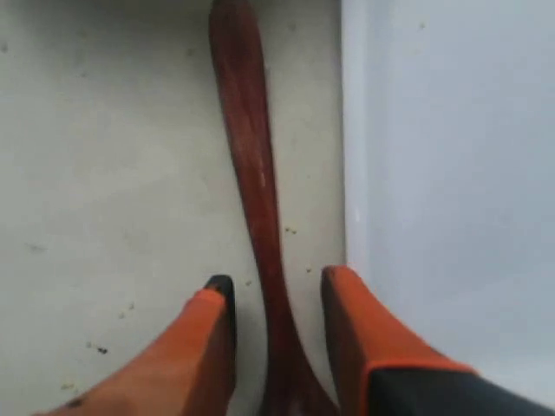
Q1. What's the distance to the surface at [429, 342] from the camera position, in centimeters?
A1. That's 14.0 centimeters.

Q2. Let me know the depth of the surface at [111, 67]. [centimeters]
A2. The depth is 12.7 centimeters.

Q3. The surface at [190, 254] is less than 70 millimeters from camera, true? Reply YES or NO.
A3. NO

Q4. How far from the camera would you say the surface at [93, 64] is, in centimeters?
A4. 12.7 centimeters from the camera.

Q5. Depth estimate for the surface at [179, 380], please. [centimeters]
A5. Around 7.0 centimeters.

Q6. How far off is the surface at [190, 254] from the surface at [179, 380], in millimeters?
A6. Just about 67 millimeters.

